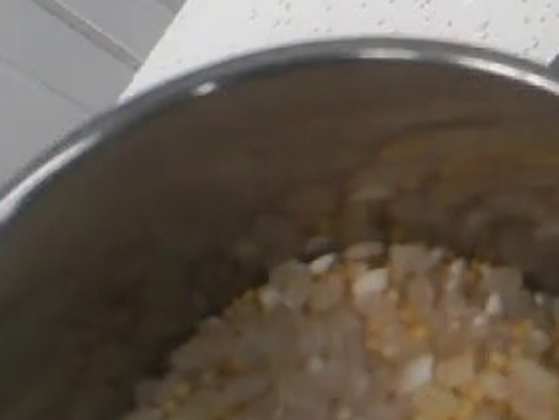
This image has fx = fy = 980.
### Estimate depth: the spot at (50,172). Use a full sentence.
Relative to the camera, the spot at (50,172) sits at a depth of 9.0 cm.

### Tell me the distance from the viewpoint to the spot at (70,403). Use a full sentence.
From the viewpoint of this photo, the spot at (70,403) is 10.3 cm away.

### Compare the depth of the spot at (323,8) and the spot at (60,72). Which is farther? Use a full sentence.
Of the spot at (323,8) and the spot at (60,72), the more distant from the viewpoint is the spot at (60,72).

### What is the distance between the spot at (367,379) and the spot at (70,403), measured point to point? Use a full sentence.
As the crow flies, the spot at (367,379) to the spot at (70,403) is 3.0 cm.

### How far is the spot at (410,391) from me, looking through this camera? Use a full sentence.
The z-distance from the camera to the spot at (410,391) is 10.0 cm.

### Of the two, the spot at (367,379) and the spot at (400,0), which one is farther back? Use a full sentence.
Ranking the spot at (367,379) and the spot at (400,0) by depth, the farther comes out as the spot at (400,0).

### Give me the direct distance from the spot at (410,391) to the spot at (50,172). Use a full sentence.
A straight line from the spot at (410,391) to the spot at (50,172) would be 4.1 cm long.

